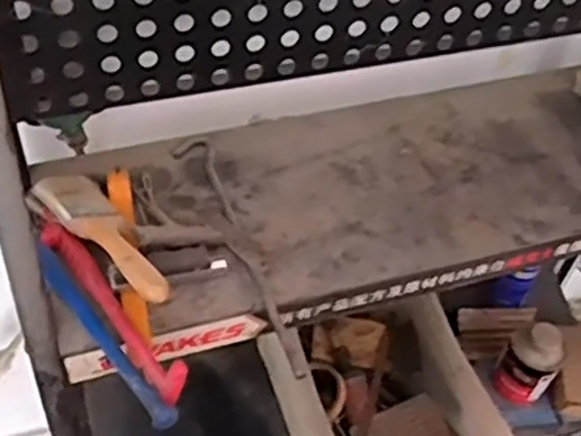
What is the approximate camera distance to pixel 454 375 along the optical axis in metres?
0.948

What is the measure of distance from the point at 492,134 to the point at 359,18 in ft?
0.669

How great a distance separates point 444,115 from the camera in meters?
0.819

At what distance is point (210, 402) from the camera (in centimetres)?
97.9

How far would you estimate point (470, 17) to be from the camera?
0.735m

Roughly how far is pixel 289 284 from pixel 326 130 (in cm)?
19.9

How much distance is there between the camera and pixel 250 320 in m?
0.658

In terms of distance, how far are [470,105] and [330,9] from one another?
0.223m

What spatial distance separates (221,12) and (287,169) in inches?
6.95

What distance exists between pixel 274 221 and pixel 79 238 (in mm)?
172

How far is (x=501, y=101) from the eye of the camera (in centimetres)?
81.7

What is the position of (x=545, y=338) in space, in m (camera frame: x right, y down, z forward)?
(0.293, 0.139, 0.913)

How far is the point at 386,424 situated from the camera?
939 mm

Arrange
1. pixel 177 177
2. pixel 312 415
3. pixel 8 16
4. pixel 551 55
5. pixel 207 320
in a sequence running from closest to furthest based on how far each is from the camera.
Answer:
pixel 8 16 → pixel 207 320 → pixel 177 177 → pixel 312 415 → pixel 551 55

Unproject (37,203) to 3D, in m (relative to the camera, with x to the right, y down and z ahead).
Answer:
(-0.221, -0.013, 0.670)

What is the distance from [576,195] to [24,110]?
0.509m

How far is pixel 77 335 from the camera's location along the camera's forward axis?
0.607 meters

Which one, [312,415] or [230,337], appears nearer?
[230,337]

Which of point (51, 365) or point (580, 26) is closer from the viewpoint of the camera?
point (51, 365)

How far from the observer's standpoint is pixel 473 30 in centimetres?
75.0

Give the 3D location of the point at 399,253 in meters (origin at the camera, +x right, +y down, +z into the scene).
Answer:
(0.096, 0.031, 0.689)

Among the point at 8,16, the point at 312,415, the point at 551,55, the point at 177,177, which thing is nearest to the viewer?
the point at 8,16

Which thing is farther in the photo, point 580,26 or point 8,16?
point 580,26
